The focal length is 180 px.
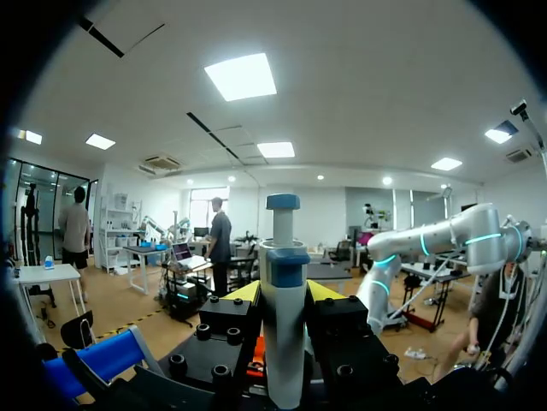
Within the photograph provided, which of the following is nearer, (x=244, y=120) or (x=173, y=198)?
(x=244, y=120)

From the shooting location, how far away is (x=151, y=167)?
3549 mm

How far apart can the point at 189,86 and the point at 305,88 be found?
4.075 feet

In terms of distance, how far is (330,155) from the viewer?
10.964 feet

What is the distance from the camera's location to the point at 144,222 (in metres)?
2.14

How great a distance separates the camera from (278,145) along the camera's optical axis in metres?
2.92

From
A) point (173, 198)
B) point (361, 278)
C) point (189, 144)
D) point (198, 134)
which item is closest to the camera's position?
point (198, 134)

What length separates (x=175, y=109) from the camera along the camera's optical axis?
5.601 ft

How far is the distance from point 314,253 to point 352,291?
113.4 cm

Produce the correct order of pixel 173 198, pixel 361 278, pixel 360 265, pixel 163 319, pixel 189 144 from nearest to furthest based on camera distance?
pixel 163 319, pixel 189 144, pixel 361 278, pixel 360 265, pixel 173 198

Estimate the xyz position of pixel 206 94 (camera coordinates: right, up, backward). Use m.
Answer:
(-0.848, 1.336, -1.571)

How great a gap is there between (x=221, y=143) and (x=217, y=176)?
1841 millimetres

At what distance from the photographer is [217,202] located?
2456mm

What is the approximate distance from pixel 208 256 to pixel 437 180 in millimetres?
5545

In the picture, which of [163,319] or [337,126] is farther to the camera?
[337,126]

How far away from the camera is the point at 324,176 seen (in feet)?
14.48

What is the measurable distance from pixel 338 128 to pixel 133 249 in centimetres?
386.4

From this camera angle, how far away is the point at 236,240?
14.780ft

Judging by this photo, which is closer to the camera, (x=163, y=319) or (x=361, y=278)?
(x=163, y=319)

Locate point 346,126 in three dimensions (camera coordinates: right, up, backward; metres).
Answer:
(0.912, 1.257, -2.261)

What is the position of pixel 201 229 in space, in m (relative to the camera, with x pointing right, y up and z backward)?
(-2.716, -0.513, -5.644)

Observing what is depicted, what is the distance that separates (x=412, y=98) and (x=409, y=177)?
10.066 ft

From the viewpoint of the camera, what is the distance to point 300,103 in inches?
72.71
